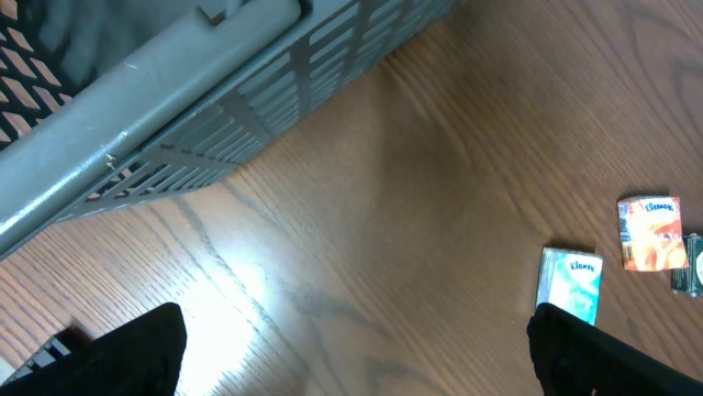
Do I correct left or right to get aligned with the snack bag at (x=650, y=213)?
right
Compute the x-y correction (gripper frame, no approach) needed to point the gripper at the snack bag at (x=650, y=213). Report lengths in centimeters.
right 29.8 cm, then down 9.7 cm
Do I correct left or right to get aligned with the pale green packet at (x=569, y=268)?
right
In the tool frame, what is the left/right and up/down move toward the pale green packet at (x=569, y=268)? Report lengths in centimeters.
right 21.0 cm, then down 14.0 cm
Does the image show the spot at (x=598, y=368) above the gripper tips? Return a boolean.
false
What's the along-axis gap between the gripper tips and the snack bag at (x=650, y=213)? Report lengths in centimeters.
approx. 24.2 cm
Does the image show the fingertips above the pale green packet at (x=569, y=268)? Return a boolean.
false
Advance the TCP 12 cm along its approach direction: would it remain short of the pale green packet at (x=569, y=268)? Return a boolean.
true
